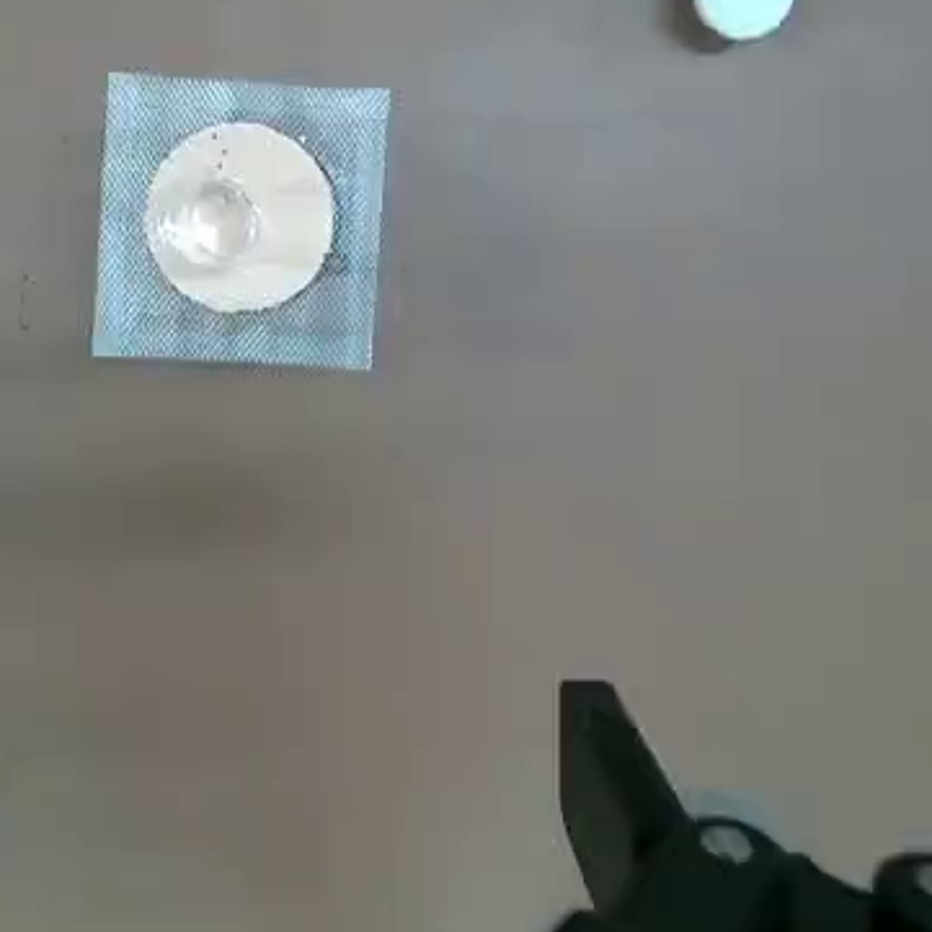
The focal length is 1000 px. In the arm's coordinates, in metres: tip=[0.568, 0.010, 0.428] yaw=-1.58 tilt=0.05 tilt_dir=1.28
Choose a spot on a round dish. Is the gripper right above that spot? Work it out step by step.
Round dish: pixel (243, 220)
Where the gripper would land: (349, 358)
Error right in the picture ≈ -0.041 m
Error up in the picture ≈ 0.077 m
Picture right, in the arm's axes = (cos(yaw), sin(yaw)) = (cos(-1.58), sin(-1.58)) = (-0.009, -1.000)
Picture up, in the arm's axes = (-sin(yaw), cos(yaw)) = (1.000, -0.009)
Move = error right × picture right + error up × picture up = -0.041 × (-0.009, -1.000) + 0.077 × (1.000, -0.009) = (0.077, 0.040) m
New position = tip + move = (0.568, 0.010) + (0.077, 0.040) = (0.645, 0.050) m
Distance to move = √(0.077² + 0.040²) = 0.087 m
Lined up (within 0.02 m)? 0.087 ≥ 0.02, so no
